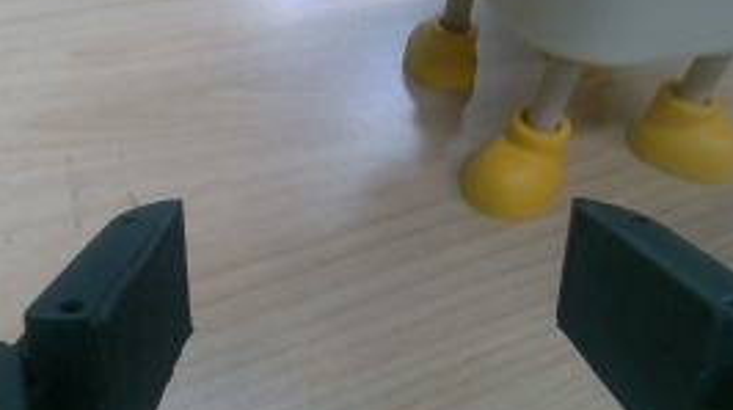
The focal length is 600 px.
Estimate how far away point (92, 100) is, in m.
0.274
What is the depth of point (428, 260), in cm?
22.0
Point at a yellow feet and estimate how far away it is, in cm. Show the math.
Location: (516, 171)
Opposite edges: (506, 220), (521, 110)
Size in pixels = sqrt((521 - 506)^2 + (220 - 110)^2) = 111 px
Physical size ≈ 4.4 cm
Distance from the camera = focal length * physical size / size in pixels = 600 * 4.4 / 111 = 23.8 cm
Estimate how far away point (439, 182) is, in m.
0.251
